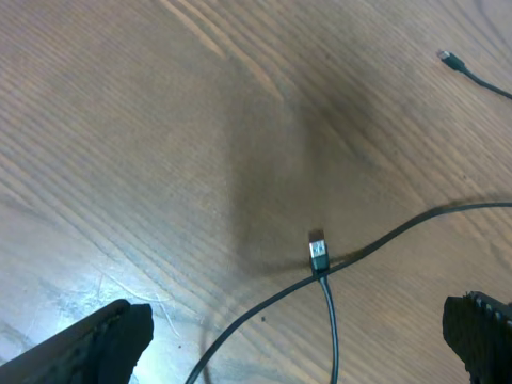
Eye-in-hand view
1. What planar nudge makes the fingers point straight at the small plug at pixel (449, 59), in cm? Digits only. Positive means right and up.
15.5, 4.0
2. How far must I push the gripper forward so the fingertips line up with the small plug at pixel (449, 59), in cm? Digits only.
30.5
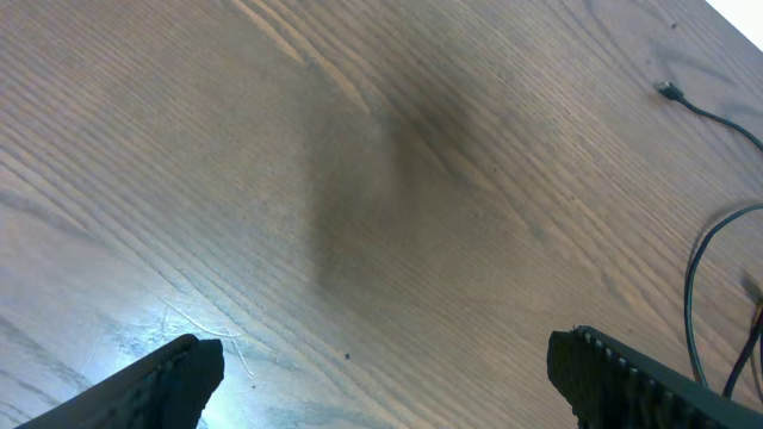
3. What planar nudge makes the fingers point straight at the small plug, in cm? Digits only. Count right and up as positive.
27.7, 1.8
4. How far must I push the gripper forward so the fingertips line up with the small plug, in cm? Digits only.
32.5
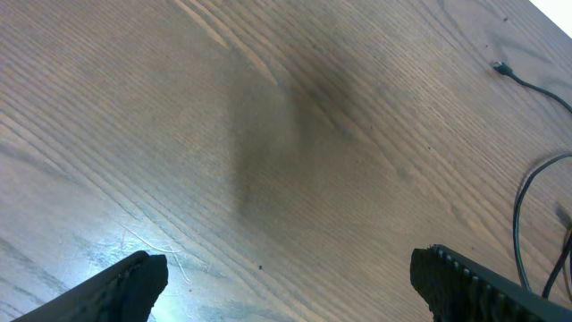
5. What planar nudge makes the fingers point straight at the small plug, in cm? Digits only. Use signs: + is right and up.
27.7, 1.8
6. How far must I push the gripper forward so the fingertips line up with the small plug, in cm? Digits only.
32.5
